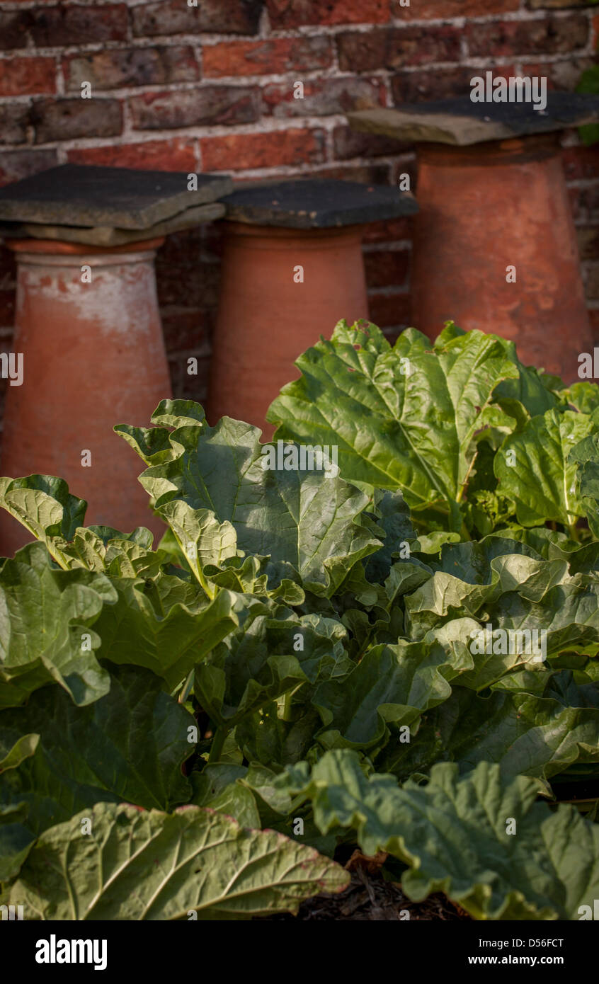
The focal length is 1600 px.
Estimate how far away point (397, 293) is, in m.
3.059
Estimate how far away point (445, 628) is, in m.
1.265
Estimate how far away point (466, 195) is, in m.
2.647
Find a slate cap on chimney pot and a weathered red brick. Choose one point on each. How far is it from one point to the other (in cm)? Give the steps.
Slate cap on chimney pot: at (317, 204), depth ~ 246.5 cm
Weathered red brick: at (131, 67), depth ~ 266.8 cm
Gap across the image ~ 40.7 cm
Depth gap = 266.8 - 246.5 = 20.3 cm
Distance = sqrt(gap across the image**2 + depth gap**2) = sqrt(40.7**2 + 20.3**2) = 45.5 cm
